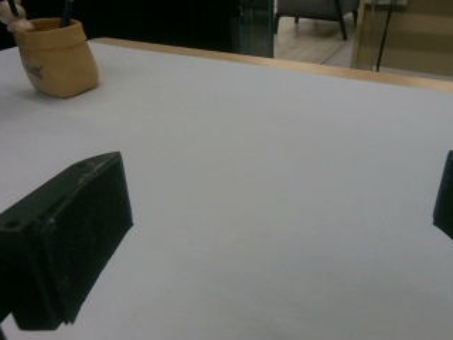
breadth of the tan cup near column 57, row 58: 3.1 inches
